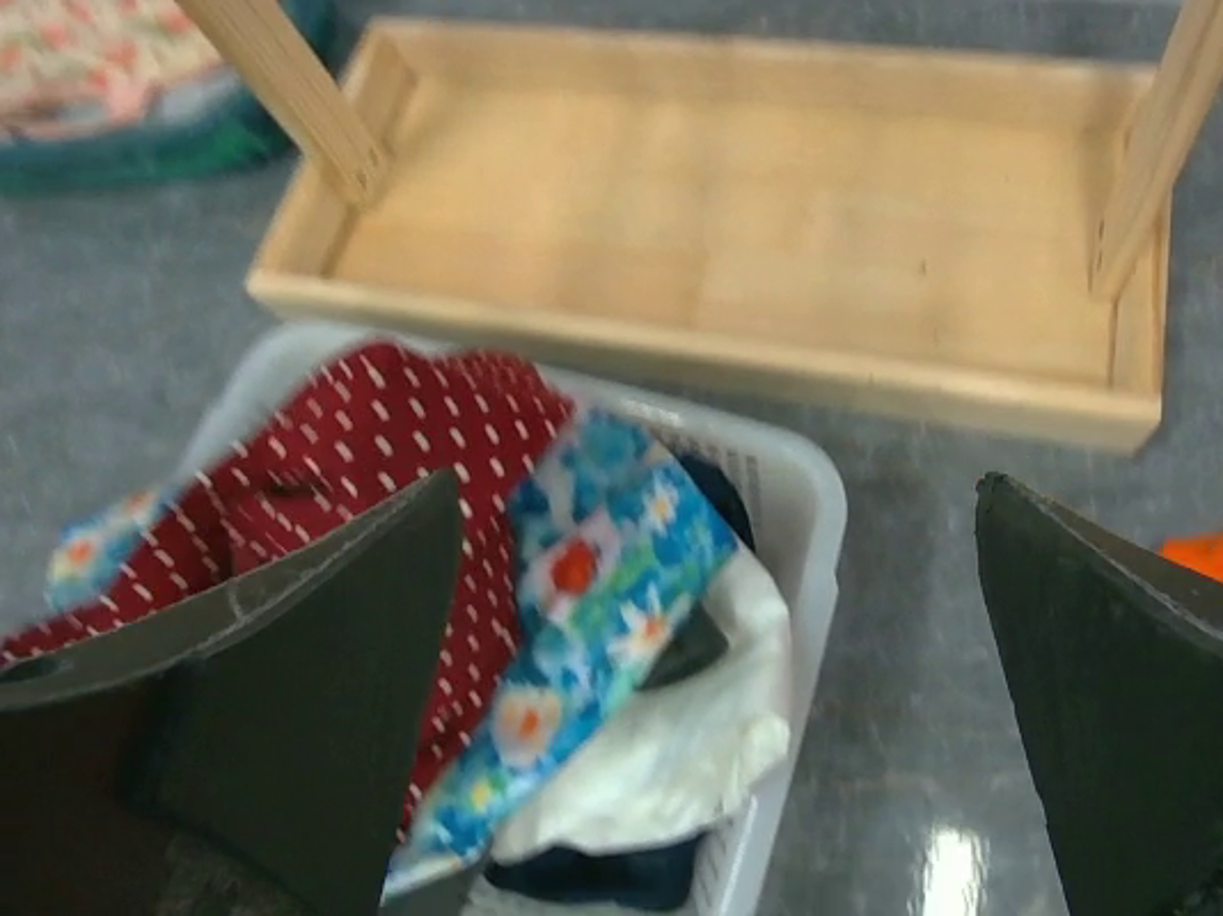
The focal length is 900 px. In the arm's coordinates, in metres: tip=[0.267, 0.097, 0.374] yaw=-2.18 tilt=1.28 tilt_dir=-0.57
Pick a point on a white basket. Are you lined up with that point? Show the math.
White basket: at (786, 479)
Spot straight below the gripper: (819, 659)
Offset right in the image ≈ -0.013 m
Offset up in the image ≈ 0.086 m
Image right, in the arm's axes = (cos(yaw), sin(yaw)) = (cos(-2.18), sin(-2.18)) = (-0.572, -0.820)
Image up, in the arm's axes = (-sin(yaw), cos(yaw)) = (0.820, -0.572)
Move = offset right × image right + offset up × image up = -0.013 × (-0.572, -0.820) + 0.086 × (0.820, -0.572) = (0.078, -0.039) m
Target = tip + move = (0.267, 0.097) + (0.078, -0.039) = (0.345, 0.058) m
Length of the move = √(0.078² + (-0.039)²) = 0.087 m
Lined up (within 0.02 m)? 0.087 ≥ 0.02, so no
